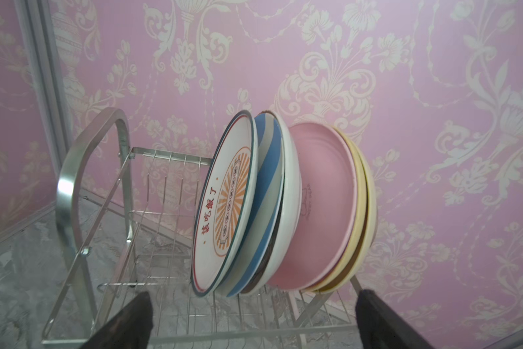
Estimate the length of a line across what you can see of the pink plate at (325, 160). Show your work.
True span ≈ 16.4 cm
Opposite edges: (306, 287), (328, 127)
Span in the image = sqrt((328 - 306)^2 + (287 - 127)^2) = 162 px
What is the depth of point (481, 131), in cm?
35.1
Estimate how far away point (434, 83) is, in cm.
34.0
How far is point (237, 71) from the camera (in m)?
0.41
